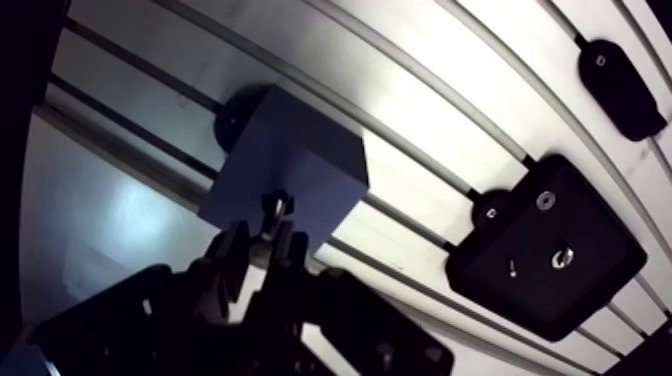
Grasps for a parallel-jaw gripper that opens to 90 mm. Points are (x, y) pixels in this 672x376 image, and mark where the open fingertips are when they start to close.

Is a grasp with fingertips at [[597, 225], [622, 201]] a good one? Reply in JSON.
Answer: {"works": true}

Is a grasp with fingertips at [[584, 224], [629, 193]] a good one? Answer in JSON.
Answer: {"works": true}

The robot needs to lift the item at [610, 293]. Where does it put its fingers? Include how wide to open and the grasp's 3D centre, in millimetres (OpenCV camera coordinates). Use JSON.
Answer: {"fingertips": [[492, 315], [513, 297]], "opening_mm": 30, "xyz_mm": [173, 110, 351]}

